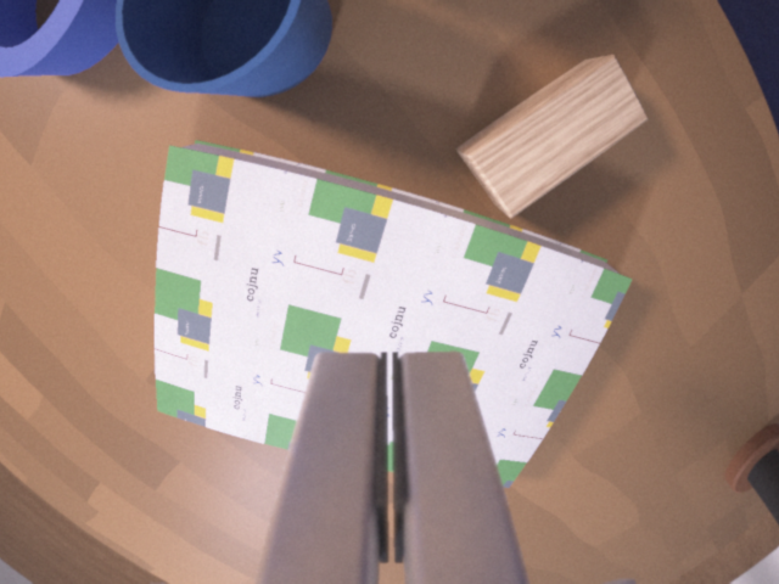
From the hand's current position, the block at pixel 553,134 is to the right.
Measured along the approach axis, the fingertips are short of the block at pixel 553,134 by 10 cm.
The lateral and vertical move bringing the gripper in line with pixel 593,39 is 11 cm right and 11 cm up.
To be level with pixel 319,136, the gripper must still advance 14 cm.
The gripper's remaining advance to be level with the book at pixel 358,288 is 11 cm.
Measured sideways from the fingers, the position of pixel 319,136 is 3 cm left.
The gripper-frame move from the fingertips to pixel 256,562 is 14 cm left, 34 cm down and 15 cm forward.
